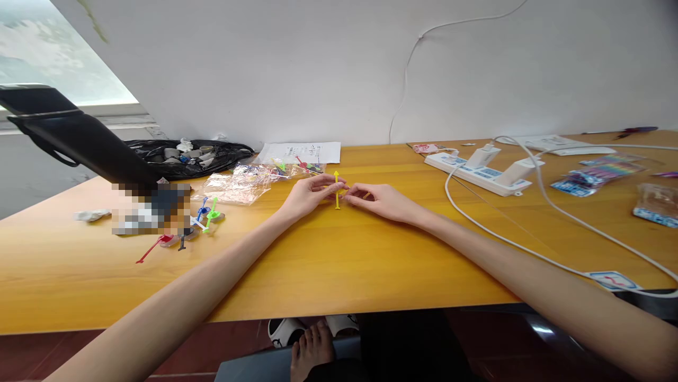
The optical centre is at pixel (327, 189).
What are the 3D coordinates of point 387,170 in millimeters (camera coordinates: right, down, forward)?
(170, -70, 476)

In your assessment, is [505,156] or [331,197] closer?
[331,197]

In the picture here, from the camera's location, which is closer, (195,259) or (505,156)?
(195,259)

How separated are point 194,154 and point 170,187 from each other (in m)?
0.16

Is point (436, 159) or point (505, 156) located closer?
point (436, 159)

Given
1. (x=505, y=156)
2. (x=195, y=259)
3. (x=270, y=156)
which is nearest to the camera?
(x=195, y=259)

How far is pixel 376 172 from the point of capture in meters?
0.47

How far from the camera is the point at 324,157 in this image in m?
0.53

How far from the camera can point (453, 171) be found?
41.1cm

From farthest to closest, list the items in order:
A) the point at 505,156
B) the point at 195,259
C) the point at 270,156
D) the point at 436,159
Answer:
1. the point at 505,156
2. the point at 270,156
3. the point at 436,159
4. the point at 195,259

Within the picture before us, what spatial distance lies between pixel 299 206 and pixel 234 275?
0.474ft

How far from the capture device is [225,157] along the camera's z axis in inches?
19.30

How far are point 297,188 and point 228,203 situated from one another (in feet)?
0.59

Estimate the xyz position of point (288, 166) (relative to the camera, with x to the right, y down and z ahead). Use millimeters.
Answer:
(-108, -85, 465)

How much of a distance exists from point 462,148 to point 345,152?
40.8 cm

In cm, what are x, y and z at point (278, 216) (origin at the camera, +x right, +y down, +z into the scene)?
(-7.5, 5.6, 25.9)

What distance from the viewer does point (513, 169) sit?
0.32 metres

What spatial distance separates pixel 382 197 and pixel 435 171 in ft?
0.88

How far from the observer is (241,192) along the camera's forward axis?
38.9cm

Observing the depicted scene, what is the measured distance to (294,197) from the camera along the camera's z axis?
0.29m

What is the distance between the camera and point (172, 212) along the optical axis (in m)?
0.54

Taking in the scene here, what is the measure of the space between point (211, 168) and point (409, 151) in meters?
0.63

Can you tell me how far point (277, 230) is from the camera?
0.25m
